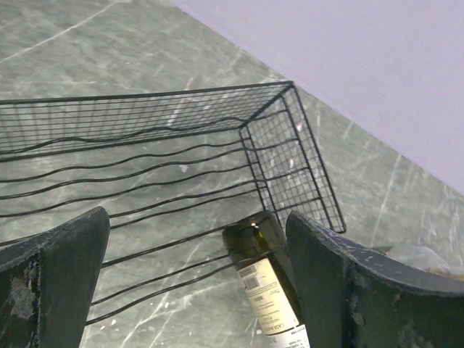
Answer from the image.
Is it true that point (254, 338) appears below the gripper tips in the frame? Yep.
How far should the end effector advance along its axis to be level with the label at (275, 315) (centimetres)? Estimated 1.8 cm.
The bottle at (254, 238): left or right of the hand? From what I can see, right.
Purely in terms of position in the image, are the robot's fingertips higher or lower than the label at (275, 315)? In the image, the robot's fingertips appear higher than the label at (275, 315).
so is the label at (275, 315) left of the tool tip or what Nope
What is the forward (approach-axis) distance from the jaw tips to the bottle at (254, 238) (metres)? About 0.093 m along the axis.
